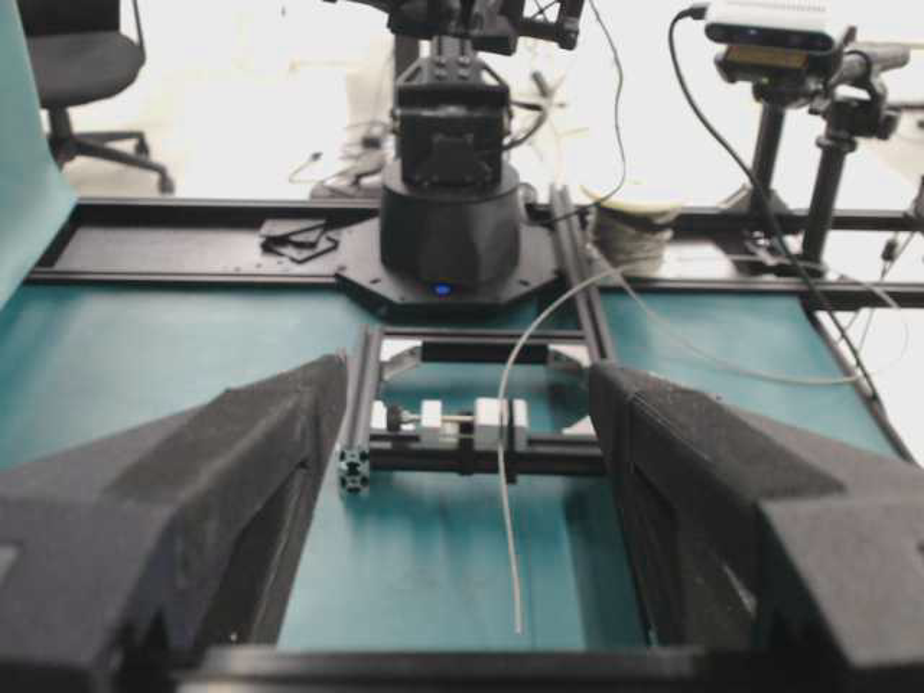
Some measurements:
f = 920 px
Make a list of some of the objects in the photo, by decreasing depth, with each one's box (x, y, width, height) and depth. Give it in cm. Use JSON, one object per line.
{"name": "black office chair", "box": [17, 0, 158, 193], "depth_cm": 239.4}
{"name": "wire spool", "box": [590, 180, 93, 96], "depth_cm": 83.6}
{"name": "black camera mount", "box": [716, 29, 194, 234], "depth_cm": 70.6}
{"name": "black aluminum frame", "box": [339, 328, 266, 154], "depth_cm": 57.2}

